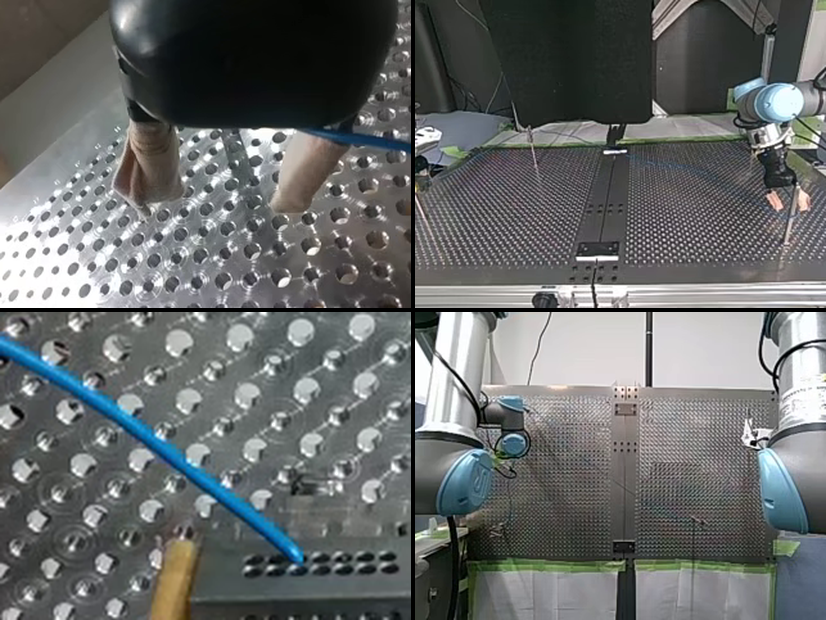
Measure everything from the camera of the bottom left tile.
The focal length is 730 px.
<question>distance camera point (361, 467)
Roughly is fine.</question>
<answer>approximately 26 cm</answer>
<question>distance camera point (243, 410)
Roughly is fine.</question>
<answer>approximately 25 cm</answer>
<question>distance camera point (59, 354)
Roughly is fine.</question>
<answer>approximately 25 cm</answer>
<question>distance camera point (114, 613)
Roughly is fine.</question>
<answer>approximately 29 cm</answer>
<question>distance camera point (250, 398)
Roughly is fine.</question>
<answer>approximately 25 cm</answer>
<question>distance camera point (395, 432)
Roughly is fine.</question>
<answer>approximately 25 cm</answer>
